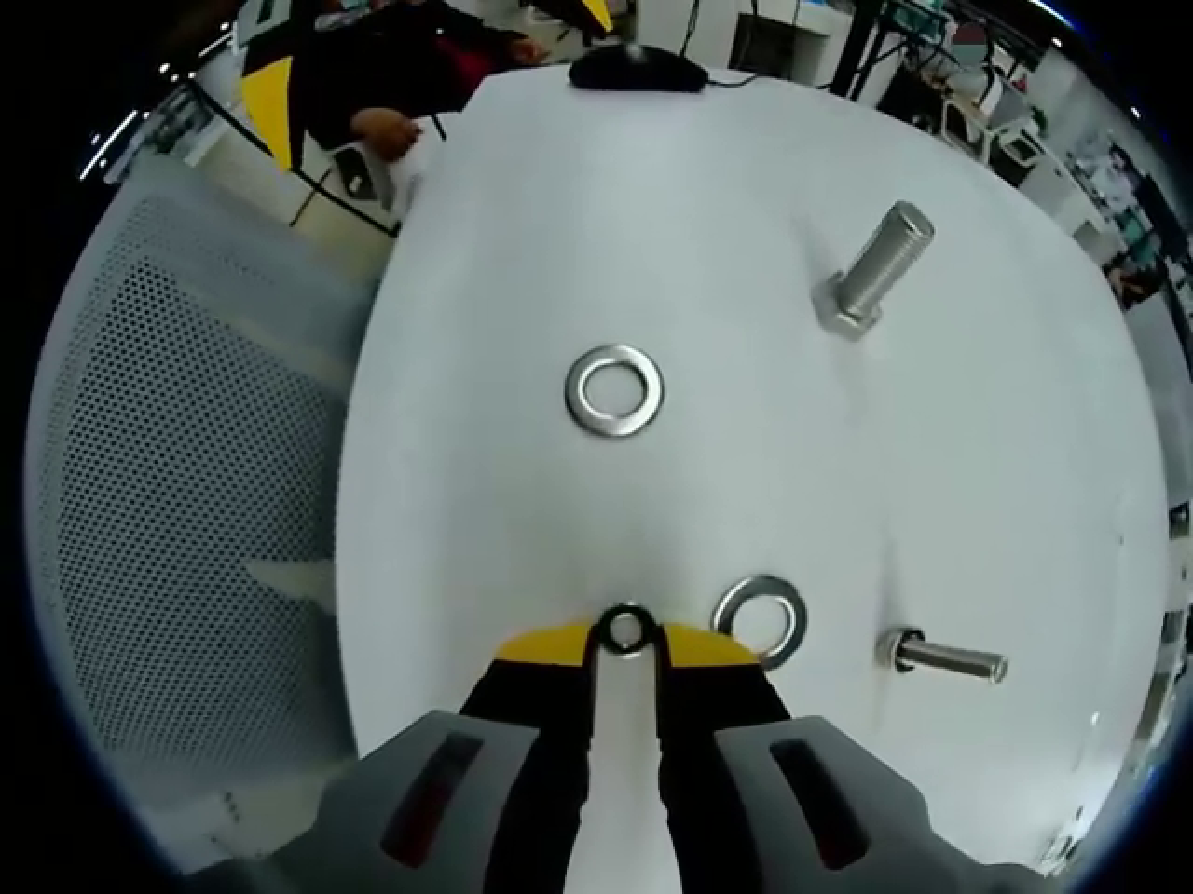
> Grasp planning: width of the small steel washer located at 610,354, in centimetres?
3.6 centimetres
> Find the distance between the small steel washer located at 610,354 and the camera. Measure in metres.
0.148 metres
